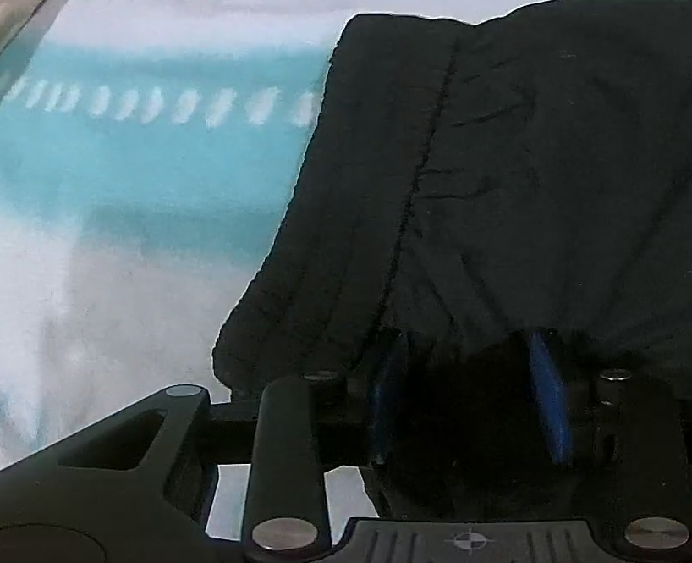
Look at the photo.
(1) Which is farther from the spot the photo was taken from, point (304,233) or point (128,339)?
Solution: Point (128,339)
(2) What's the depth to point (155,130)?
Solution: About 9.1 in
(3) please estimate depth for point (227,168)
Solution: About 8.3 in
